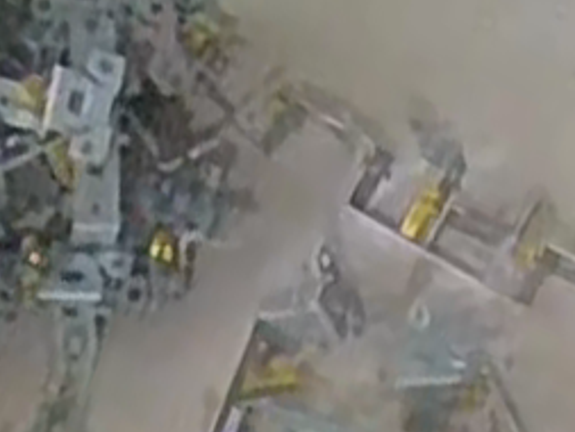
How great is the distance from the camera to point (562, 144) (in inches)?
21.92

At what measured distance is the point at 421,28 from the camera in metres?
0.623

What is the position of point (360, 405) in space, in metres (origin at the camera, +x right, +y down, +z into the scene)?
(0.021, 0.056, 0.469)

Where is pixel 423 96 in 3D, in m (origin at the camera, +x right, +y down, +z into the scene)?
(0.050, -0.044, 0.580)

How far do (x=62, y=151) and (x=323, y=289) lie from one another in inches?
3.39

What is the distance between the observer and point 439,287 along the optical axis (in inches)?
19.91

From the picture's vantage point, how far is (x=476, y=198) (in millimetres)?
545

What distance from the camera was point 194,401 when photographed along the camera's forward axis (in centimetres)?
46.6

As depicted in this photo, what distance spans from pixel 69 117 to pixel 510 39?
0.701 ft

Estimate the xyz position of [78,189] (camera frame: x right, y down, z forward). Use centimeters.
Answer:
(-6.0, -0.8, 47.3)

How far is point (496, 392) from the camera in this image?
458mm

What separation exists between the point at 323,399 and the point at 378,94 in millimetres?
152

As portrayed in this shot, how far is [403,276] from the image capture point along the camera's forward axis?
1.683ft

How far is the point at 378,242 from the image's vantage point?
0.515 m

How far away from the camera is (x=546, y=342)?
484 mm

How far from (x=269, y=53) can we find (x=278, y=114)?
0.205 ft

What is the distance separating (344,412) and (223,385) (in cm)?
3.6

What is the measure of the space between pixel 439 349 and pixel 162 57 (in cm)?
14.2
